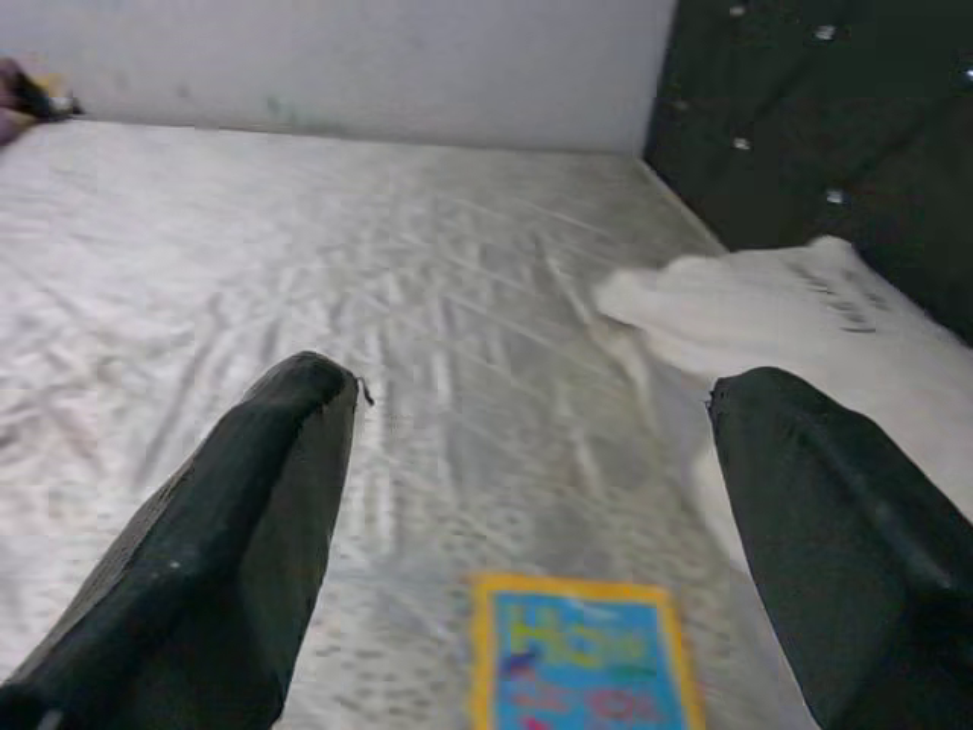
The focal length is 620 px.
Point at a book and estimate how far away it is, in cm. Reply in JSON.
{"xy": [575, 654], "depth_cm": 45.7}
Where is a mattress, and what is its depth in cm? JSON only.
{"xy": [174, 259], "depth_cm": 86.9}
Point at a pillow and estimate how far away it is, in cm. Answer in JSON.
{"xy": [809, 312], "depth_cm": 57.9}
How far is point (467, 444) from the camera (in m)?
0.624
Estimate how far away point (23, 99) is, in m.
1.207
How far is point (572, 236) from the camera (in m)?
1.061
